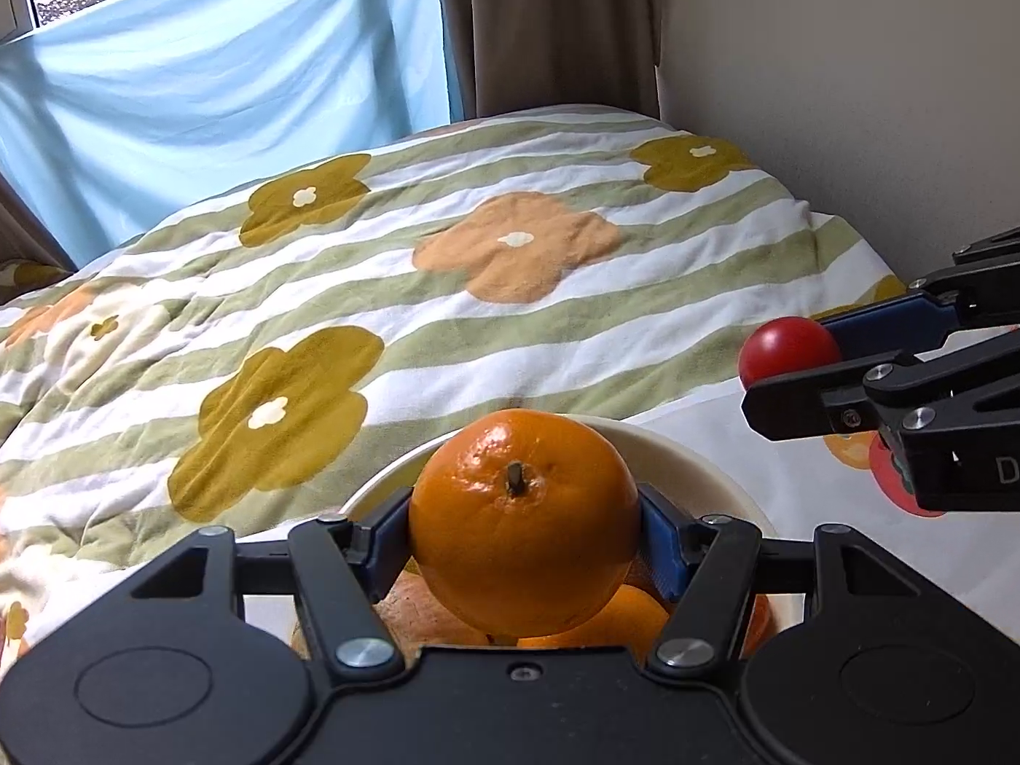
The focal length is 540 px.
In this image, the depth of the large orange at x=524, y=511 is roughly 11 cm.
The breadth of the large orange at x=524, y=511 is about 5 cm.
